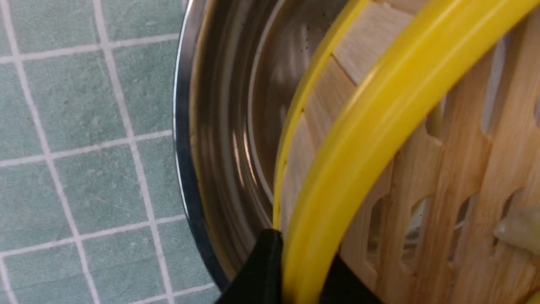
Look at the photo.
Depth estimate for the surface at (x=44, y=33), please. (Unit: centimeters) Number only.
17.8

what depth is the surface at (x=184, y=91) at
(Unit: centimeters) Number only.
16.2

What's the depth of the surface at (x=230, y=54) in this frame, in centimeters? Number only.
17.8

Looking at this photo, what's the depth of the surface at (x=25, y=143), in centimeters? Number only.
18.8

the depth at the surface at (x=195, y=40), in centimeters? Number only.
16.0

